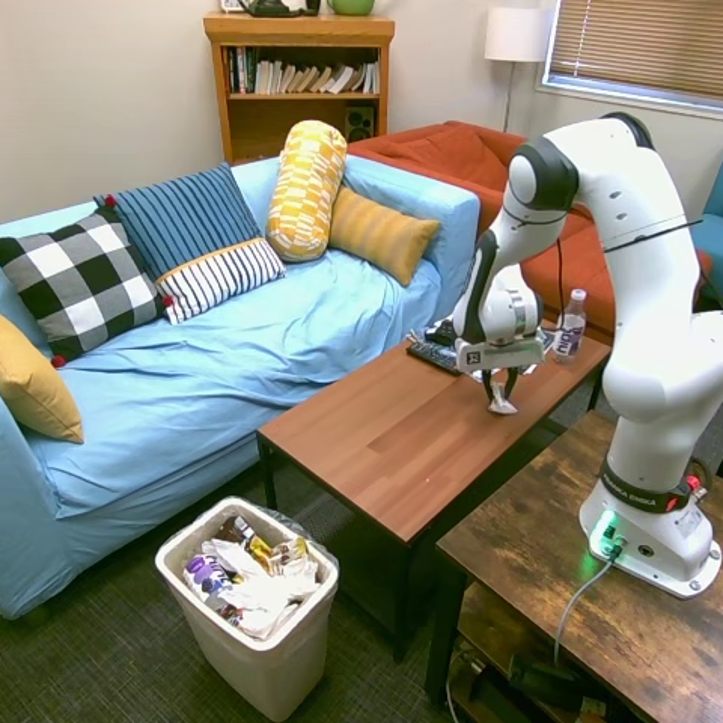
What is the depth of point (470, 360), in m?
1.352
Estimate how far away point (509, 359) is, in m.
1.352
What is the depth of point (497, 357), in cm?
134.9
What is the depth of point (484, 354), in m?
1.347
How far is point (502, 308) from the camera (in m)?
1.165
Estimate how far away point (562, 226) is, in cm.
100.9
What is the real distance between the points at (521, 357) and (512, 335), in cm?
17.7
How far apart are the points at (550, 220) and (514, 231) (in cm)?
6.3
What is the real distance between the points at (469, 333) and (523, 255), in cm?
19.7
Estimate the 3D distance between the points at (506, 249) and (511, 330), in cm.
19.6
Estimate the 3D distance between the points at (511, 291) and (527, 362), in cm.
22.7
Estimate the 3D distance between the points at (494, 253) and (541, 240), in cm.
8.1
